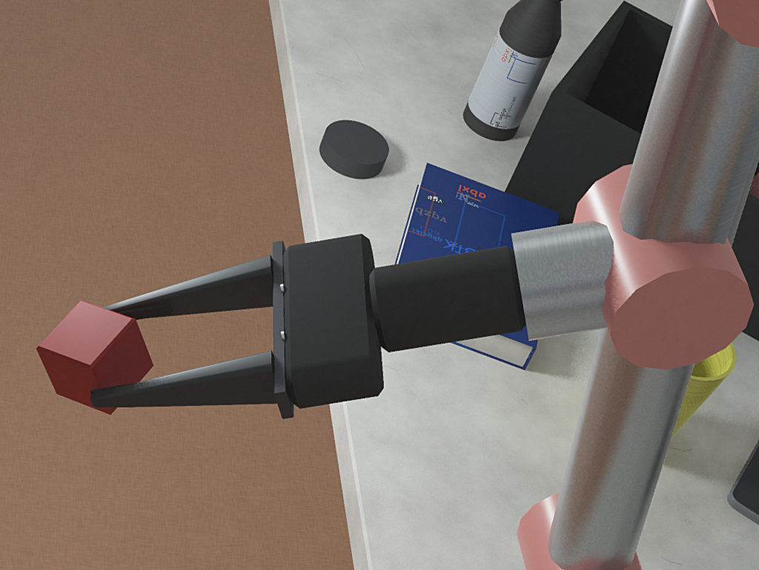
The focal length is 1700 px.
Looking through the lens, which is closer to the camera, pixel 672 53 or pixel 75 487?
pixel 672 53

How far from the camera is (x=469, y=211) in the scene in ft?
4.70

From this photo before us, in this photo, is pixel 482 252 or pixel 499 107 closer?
pixel 482 252

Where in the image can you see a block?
(93, 353)

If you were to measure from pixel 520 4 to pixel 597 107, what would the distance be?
0.607 feet

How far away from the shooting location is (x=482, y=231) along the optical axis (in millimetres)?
1417

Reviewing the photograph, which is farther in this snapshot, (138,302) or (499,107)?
(499,107)

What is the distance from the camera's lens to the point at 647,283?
2.596ft

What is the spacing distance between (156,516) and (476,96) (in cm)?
67.0

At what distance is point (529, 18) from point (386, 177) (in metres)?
0.19

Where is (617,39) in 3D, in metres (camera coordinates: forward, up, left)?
(1.592, 0.230, -0.223)

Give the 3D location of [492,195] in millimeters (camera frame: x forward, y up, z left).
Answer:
(1458, 77, -97)

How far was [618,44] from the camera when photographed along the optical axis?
5.232 ft

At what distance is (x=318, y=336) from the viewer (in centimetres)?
82.7

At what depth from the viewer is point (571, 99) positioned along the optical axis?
1.43 m

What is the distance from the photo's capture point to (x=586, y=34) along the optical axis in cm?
175.2

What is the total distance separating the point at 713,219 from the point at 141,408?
4.365 feet

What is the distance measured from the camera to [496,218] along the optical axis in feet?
4.71
